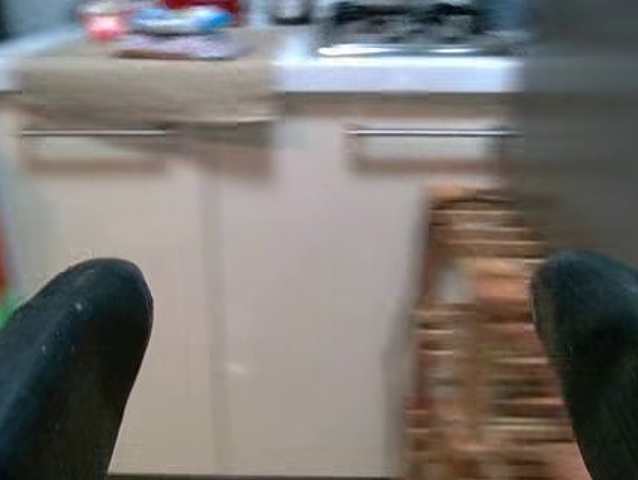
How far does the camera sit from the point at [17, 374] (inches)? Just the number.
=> 2.5
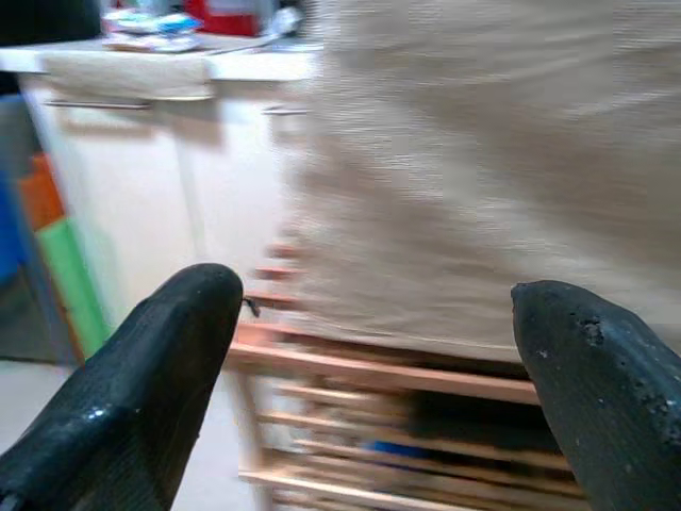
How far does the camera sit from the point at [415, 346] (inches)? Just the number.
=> 11.5
